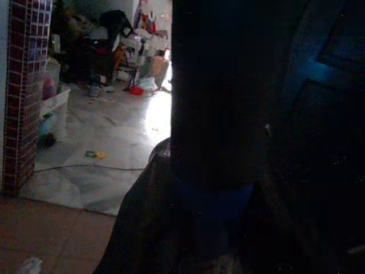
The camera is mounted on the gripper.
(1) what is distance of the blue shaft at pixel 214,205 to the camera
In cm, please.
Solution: about 6.2 cm
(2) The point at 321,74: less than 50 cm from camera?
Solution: no
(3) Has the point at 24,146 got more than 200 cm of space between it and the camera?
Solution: no
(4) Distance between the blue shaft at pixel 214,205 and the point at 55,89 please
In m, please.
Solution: about 1.541 m
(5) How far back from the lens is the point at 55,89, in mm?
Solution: about 1374 mm
